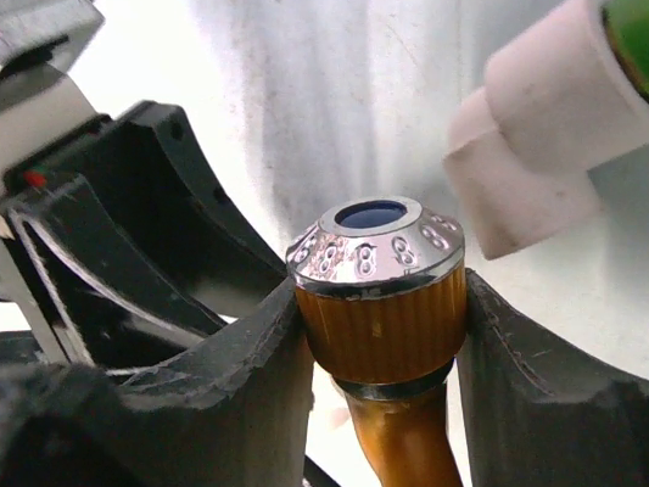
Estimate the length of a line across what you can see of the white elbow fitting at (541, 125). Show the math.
Actual span ≈ 5.0 cm
Edge pixels: (448, 176), (628, 79)
Apparent span = √((628 − 448)² + (176 − 79)²) = 204 px
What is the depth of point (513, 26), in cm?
16.1
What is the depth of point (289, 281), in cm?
12.9
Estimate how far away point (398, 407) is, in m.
0.113
